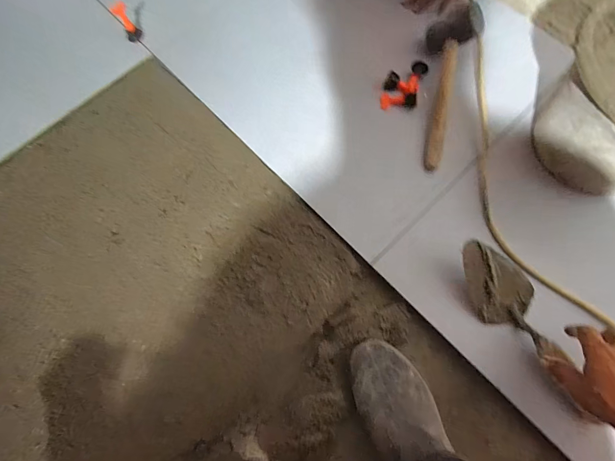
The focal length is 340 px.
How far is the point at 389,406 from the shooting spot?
18.57 inches

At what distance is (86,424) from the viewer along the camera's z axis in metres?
0.523

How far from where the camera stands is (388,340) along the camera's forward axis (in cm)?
53.6

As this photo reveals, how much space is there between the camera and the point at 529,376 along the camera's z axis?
1.668ft

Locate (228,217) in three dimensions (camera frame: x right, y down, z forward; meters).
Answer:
(-0.139, -0.023, 0.603)

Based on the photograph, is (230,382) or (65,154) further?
(65,154)

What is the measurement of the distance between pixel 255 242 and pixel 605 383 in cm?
48.2

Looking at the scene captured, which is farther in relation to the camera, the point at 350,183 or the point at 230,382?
the point at 350,183

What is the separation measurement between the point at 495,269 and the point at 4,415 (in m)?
0.761

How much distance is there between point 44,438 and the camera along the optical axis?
51.4cm

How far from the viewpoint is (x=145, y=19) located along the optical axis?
2.406 feet

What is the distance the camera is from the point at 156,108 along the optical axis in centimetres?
66.8

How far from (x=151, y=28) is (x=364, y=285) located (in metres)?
0.686

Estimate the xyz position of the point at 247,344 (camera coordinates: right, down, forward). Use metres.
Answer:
(-0.094, 0.179, 0.543)

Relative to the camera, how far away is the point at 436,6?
0.693 metres

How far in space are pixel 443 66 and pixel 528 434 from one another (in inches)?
24.21

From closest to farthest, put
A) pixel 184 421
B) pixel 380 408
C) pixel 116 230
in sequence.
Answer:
pixel 380 408 < pixel 184 421 < pixel 116 230

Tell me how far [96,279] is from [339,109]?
523 mm

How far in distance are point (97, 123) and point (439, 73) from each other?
65.2cm

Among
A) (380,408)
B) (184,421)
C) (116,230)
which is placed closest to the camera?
(380,408)

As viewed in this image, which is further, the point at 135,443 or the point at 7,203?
the point at 7,203

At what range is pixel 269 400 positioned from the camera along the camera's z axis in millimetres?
519

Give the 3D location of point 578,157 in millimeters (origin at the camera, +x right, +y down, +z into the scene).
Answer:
(420, -114, 534)
